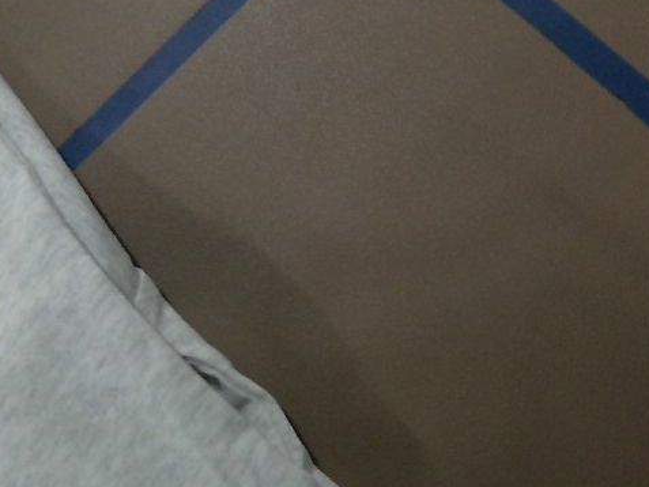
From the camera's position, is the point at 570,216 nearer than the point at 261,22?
Yes

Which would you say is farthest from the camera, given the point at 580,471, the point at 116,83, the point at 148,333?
the point at 116,83

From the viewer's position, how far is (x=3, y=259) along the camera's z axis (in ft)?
0.660

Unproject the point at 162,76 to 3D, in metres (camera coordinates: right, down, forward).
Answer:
(-0.054, -0.055, 0.209)

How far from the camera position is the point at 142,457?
0.614 feet

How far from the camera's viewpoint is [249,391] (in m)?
0.186

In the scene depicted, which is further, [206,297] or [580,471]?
[206,297]

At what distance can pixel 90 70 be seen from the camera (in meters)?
0.215

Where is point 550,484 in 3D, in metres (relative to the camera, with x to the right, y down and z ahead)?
(0.061, 0.065, 0.169)

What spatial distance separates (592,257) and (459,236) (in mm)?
37

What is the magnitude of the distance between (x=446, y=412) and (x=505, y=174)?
0.070 m

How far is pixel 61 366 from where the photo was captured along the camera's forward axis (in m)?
0.194

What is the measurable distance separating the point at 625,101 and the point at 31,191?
183 mm

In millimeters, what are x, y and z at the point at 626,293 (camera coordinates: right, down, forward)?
(83, 14, 173)

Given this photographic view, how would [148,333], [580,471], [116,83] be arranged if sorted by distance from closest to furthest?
[580,471], [148,333], [116,83]

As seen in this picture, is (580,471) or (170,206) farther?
(170,206)

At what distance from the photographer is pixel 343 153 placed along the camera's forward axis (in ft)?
0.636

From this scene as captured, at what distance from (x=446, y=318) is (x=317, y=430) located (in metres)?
0.049

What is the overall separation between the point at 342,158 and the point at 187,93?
5.7cm

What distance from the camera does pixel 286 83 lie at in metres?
0.201

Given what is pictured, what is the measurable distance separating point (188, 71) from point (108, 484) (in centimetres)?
13.2

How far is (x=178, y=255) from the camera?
0.650 feet

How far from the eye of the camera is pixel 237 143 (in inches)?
7.90
